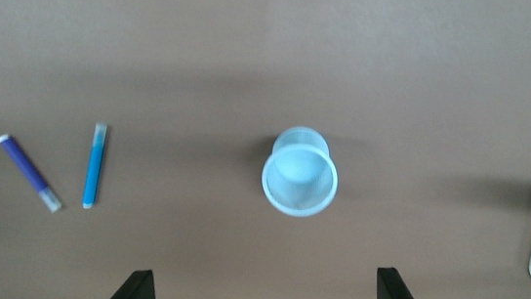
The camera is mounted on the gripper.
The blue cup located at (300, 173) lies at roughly 0.543 m from the camera.
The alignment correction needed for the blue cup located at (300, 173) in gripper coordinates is 0.027 m right and 0.036 m down.
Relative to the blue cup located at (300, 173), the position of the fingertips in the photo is lower.
